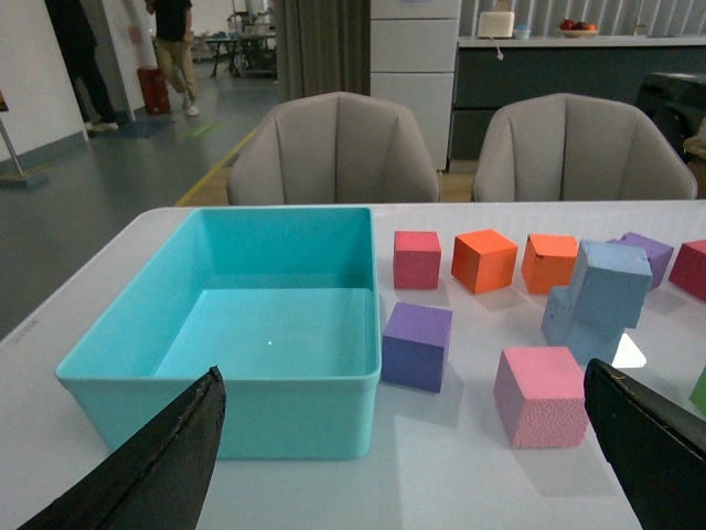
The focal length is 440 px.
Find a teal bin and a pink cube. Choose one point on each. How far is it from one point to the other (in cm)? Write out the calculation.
Teal bin: pixel (292, 420), depth ≈ 33.4 cm
Pink cube: pixel (538, 394), depth ≈ 34.5 cm
Offset in the image plane ≈ 19.3 cm
Depth offset = 34.5 − 33.4 = 1.1 cm
Total distance = √(offset in the image plane² + depth offset²) = √(19.3² + 1.1²) = 19.3 cm
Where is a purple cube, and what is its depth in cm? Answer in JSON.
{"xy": [416, 346], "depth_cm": 40.7}
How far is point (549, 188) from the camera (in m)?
1.05
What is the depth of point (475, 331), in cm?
52.1
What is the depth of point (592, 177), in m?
1.03
